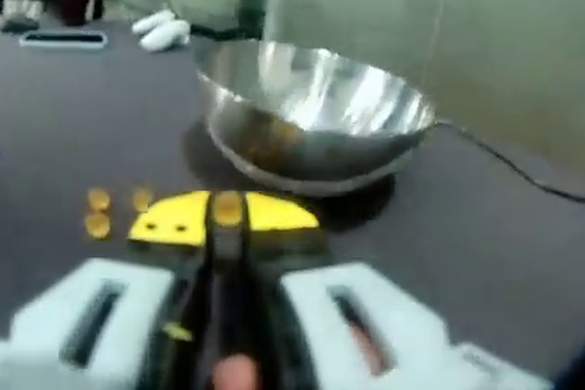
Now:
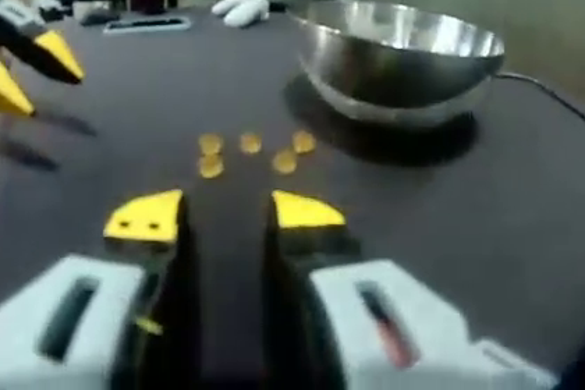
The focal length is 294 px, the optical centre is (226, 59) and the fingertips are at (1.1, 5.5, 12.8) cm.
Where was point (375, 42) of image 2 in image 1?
[280, 113]
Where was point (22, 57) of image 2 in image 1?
out of view
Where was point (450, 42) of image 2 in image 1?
[372, 99]
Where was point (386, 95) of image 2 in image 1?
[286, 168]
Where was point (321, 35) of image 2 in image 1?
[220, 97]
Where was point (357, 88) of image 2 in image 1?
[255, 156]
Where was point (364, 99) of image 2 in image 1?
[263, 168]
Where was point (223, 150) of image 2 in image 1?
[111, 208]
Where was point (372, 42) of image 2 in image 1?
[273, 116]
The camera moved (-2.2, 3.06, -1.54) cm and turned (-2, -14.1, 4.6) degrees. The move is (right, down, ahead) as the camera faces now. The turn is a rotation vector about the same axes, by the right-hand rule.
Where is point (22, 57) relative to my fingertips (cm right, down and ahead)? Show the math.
Match in image 1: out of view, so can't triangulate
Estimated depth ≈ 19.7 cm
Right of the camera ≈ -16.6 cm
Down from the camera ≈ -0.2 cm
Offset = (right, down, depth) - fingertips = (-16.6, -0.2, 19.7) - (1.1, 5.5, 12.8) = (-17.7, -5.7, 6.9) cm
Between the fingers? no
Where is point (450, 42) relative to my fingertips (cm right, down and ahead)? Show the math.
Match in image 1: (372, 99)
Lens distortion: too large to triangulate
Estimated depth ≈ 23.6 cm
Right of the camera ≈ 22.9 cm
Down from the camera ≈ -1.8 cm
Offset = (right, down, depth) - fingertips = (22.9, -1.8, 23.6) - (1.1, 5.5, 12.8) = (21.8, -7.3, 10.8) cm
Between the fingers? no
